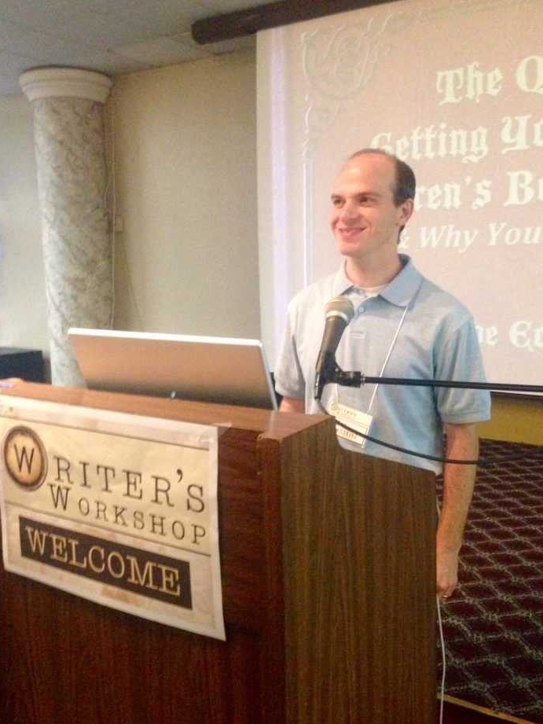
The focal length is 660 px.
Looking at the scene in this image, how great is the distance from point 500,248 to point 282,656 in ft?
9.35

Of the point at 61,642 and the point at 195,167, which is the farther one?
the point at 195,167

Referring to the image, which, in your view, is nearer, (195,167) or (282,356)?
(282,356)

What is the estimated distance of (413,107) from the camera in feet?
10.8

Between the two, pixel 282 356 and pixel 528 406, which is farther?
pixel 528 406

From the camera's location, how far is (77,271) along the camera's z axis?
15.3 ft

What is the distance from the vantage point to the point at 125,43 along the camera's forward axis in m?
4.07

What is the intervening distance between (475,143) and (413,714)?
2770 millimetres

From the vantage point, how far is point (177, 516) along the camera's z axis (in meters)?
0.78

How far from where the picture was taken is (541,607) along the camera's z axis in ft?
6.89

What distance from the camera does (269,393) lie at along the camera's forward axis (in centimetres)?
89

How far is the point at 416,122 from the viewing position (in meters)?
3.29

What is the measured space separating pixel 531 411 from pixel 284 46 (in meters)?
2.38

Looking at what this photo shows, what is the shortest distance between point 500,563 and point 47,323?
4071 mm

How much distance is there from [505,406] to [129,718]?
3.13m

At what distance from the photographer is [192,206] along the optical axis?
4.55 m

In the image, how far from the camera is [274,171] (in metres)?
3.76

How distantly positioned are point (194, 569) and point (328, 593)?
160 mm

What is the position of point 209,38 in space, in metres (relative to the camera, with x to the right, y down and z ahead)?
(-0.35, -1.84, 3.78)

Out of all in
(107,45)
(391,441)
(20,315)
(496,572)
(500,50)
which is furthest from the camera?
(20,315)

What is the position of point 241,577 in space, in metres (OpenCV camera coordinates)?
(-0.03, 0.24, 0.74)

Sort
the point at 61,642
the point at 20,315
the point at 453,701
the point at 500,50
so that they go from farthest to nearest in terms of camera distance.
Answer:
the point at 20,315
the point at 500,50
the point at 453,701
the point at 61,642

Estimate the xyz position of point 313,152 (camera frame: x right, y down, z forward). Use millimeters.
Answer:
(227, -1145, 3635)
